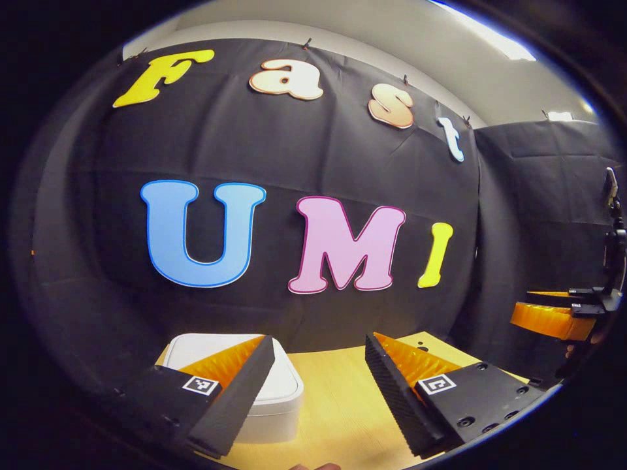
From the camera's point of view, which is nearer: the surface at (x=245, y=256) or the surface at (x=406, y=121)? The surface at (x=245, y=256).
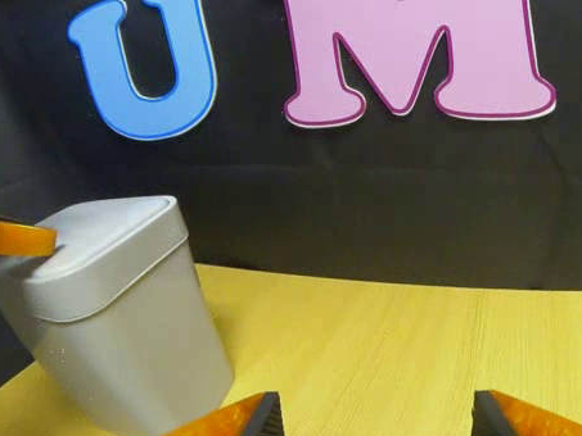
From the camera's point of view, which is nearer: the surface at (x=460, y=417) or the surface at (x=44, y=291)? The surface at (x=44, y=291).
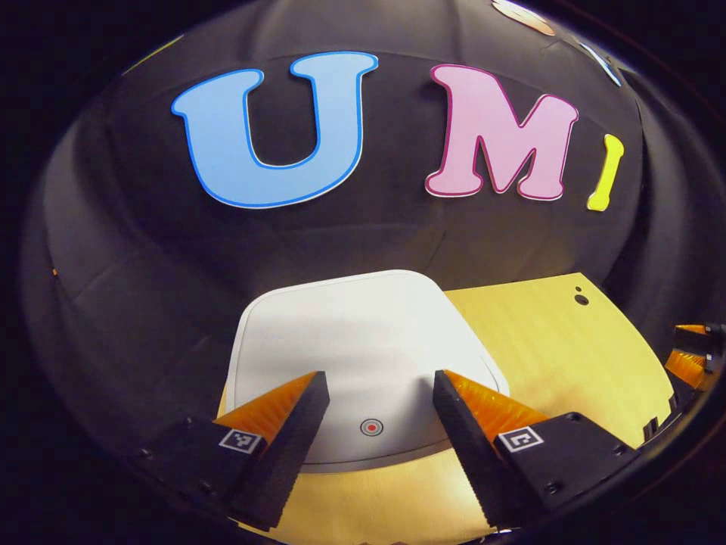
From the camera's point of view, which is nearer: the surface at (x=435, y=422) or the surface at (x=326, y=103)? The surface at (x=435, y=422).
